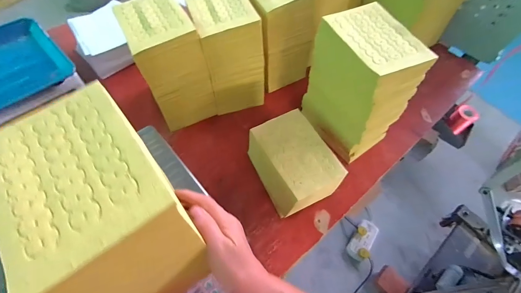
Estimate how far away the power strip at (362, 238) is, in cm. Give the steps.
Edges: (372, 223), (353, 259)
True size ≈ 20.7 cm
Size in pixels = √((372 - 353)² + (259 - 223)²) = 41 px
Focal length ≈ 270 px
Distance from the camera = focal length · true size / size in pixels = 270 · 20.7 / 41 = 136.3 cm
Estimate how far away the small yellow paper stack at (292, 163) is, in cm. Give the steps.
Edges: (272, 118), (316, 202)
True size ≈ 18.5 cm
Size in pixels = √((316 - 272)² + (202 - 118)²) = 95 px
Distance from the camera = focal length · true size / size in pixels = 270 · 18.5 / 95 = 52.6 cm
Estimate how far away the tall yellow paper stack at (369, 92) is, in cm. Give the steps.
Edges: (402, 24), (312, 126)
True size ≈ 27.0 cm
Size in pixels = √((402 - 312)² + (126 - 24)²) = 136 px
Distance from the camera = focal length · true size / size in pixels = 270 · 27.0 / 136 = 53.6 cm
